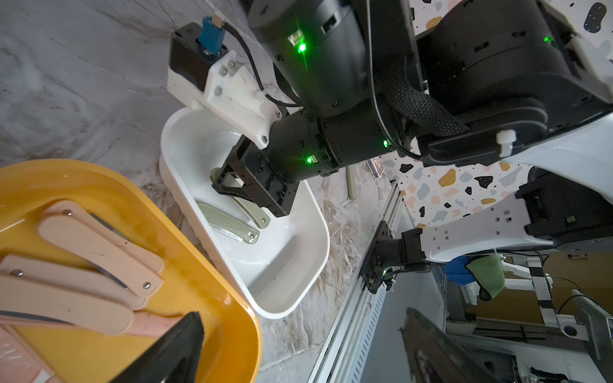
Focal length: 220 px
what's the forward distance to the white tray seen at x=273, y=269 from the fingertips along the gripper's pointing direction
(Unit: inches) 7.2 inches
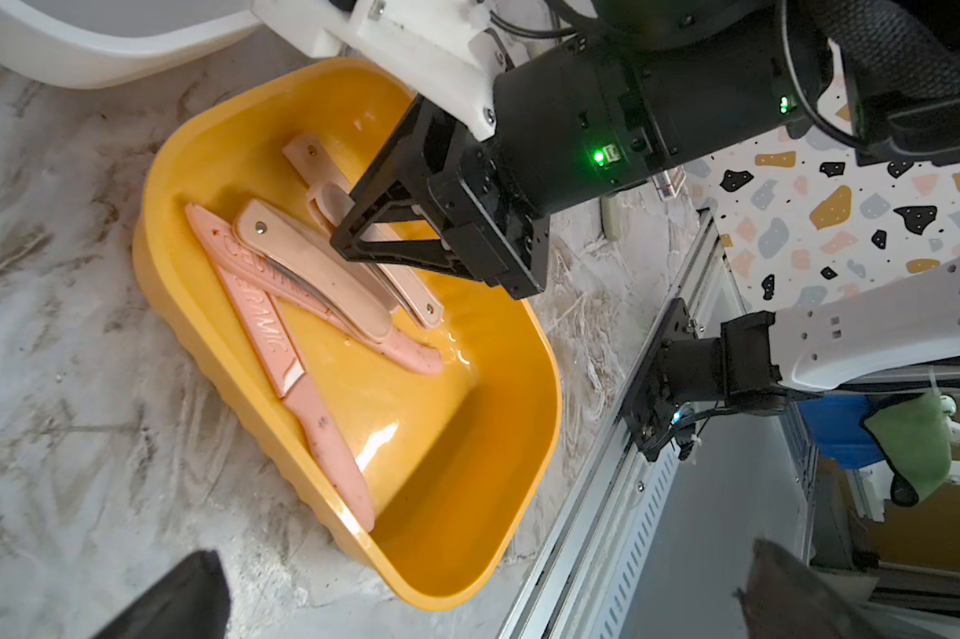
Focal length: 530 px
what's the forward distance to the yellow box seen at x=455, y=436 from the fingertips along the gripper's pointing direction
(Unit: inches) 7.8 inches
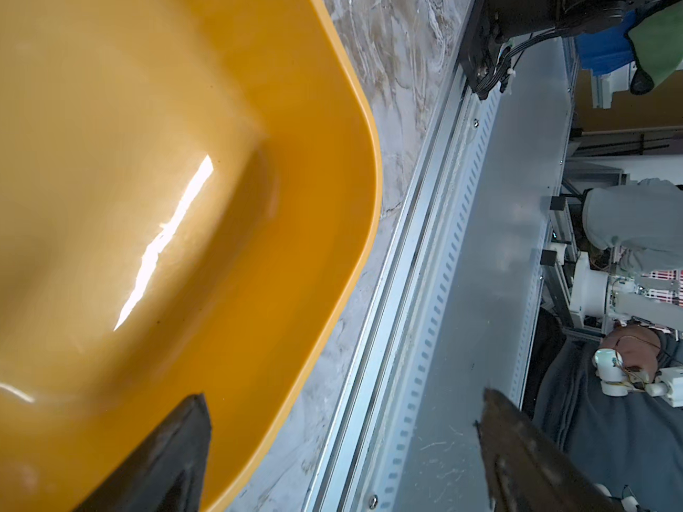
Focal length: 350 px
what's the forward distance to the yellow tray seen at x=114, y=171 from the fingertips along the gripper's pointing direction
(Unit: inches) 2.4 inches
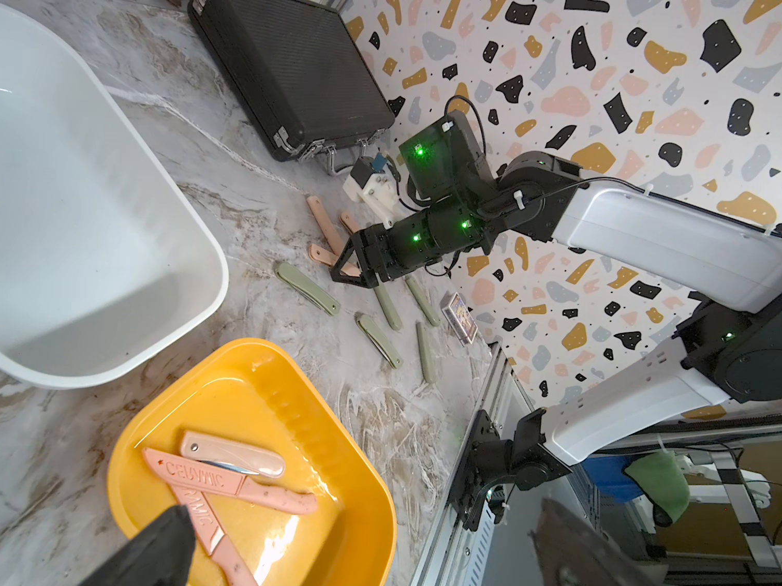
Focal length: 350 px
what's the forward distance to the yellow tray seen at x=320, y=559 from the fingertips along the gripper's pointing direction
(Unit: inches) 5.6 inches
